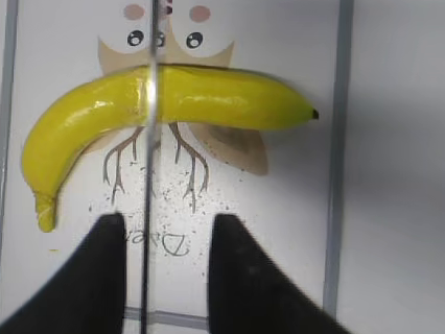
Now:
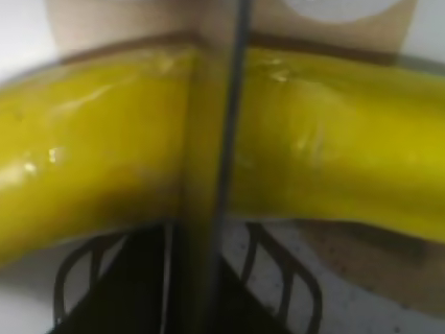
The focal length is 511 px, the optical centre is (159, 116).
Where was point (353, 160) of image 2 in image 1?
[190, 97]
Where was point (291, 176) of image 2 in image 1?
[172, 104]
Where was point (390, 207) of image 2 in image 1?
[207, 114]
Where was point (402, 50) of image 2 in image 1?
[229, 66]
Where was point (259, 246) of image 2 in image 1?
[181, 146]
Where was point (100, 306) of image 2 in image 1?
on the gripper
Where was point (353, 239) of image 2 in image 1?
[217, 141]
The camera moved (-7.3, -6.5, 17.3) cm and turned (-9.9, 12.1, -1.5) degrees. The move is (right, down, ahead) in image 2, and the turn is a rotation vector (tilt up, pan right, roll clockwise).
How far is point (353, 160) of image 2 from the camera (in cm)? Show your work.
In image 1: (190, 97)
Lens distortion: small
With the camera's turn undone = (190, 97) rotated by (9.9, -12.1, 1.5) degrees = (82, 6)
Shift in x = 82 − 353 = -271 px
Pixels from centre = 82 − 159 = -77 px
Depth = (focal length × move right − pixels from centre × move ahead) / shift = (511 × (-7.3) − (-77) × 17.3) / (-271) = (-3730.3 − (-1332.1)) / (-271) = -2398.2 / (-271) = 8.8 cm
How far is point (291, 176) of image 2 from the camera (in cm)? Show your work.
In image 1: (172, 104)
Lens distortion: small
With the camera's turn undone = (172, 104) rotated by (9.9, -12.1, 1.5) degrees = (63, 12)
Shift in x = 63 − 291 = -228 px
Pixels from centre = 63 − 159 = -96 px
Depth = (focal length × move right − pixels from centre × move ahead) / shift = (511 × (-7.3) − (-96) × 17.3) / (-228) = (-3730.3 − (-1660.8)) / (-228) = -2069.5 / (-228) = 9.1 cm
